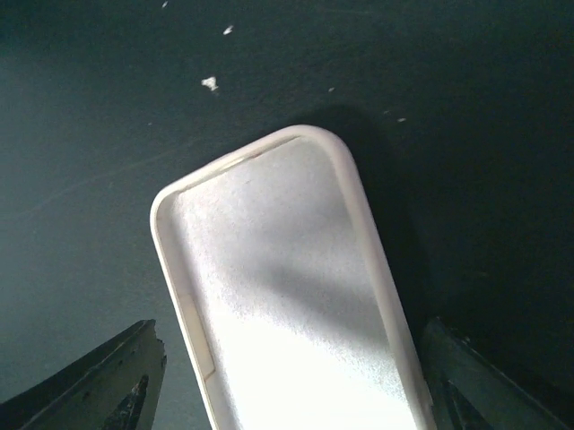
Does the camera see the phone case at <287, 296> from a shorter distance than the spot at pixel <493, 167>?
no

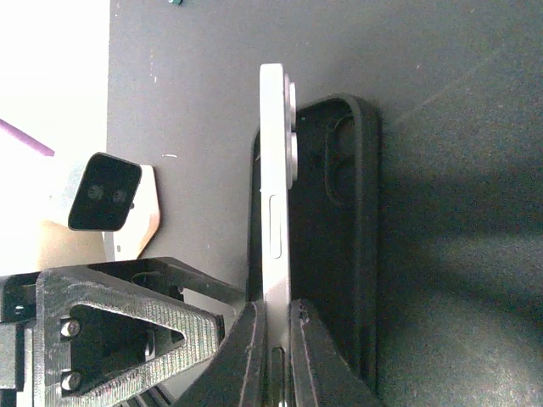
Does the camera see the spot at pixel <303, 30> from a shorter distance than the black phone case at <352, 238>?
no

